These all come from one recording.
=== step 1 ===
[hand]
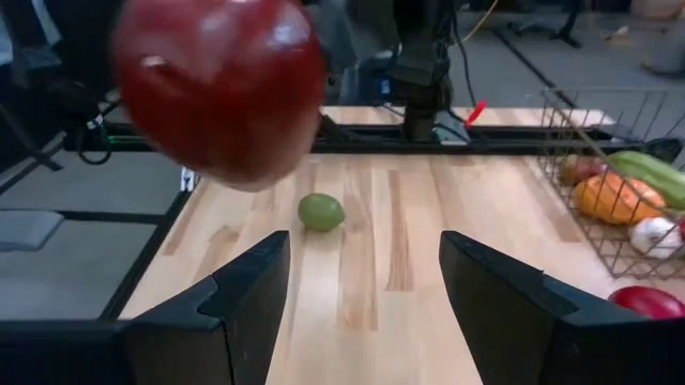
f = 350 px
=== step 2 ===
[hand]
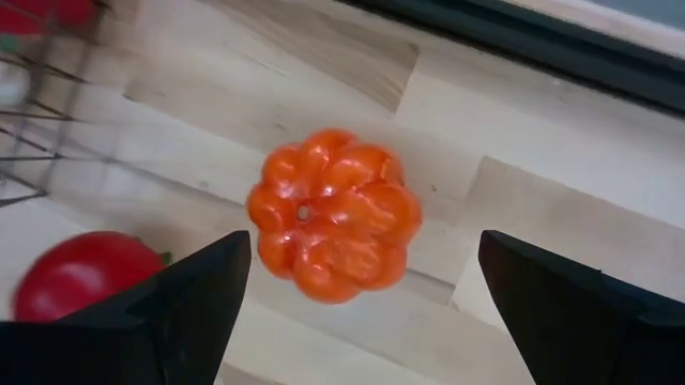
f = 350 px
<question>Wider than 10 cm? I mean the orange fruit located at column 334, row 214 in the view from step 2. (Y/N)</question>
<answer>N</answer>
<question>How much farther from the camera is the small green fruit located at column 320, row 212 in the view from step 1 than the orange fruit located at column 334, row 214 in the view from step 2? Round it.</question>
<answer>30 cm</answer>
